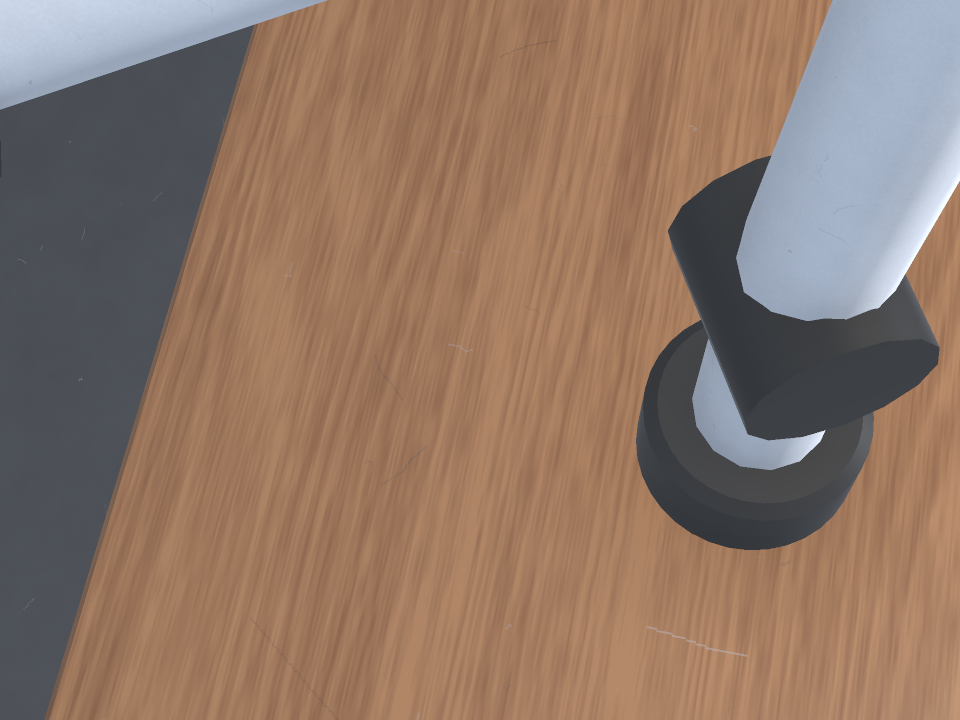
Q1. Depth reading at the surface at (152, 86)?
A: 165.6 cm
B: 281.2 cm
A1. A: 165.6 cm

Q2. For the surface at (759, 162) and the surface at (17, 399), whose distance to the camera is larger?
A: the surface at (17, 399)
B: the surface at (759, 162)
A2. A: the surface at (17, 399)

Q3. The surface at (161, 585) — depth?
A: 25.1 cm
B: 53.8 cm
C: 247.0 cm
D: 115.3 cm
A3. B: 53.8 cm

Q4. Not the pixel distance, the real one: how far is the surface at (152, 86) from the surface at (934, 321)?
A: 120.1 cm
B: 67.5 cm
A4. A: 120.1 cm

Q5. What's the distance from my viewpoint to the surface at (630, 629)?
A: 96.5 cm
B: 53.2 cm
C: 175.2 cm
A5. B: 53.2 cm

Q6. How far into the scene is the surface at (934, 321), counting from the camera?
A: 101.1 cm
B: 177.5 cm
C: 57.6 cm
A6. C: 57.6 cm

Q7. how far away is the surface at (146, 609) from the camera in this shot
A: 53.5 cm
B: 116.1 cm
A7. A: 53.5 cm

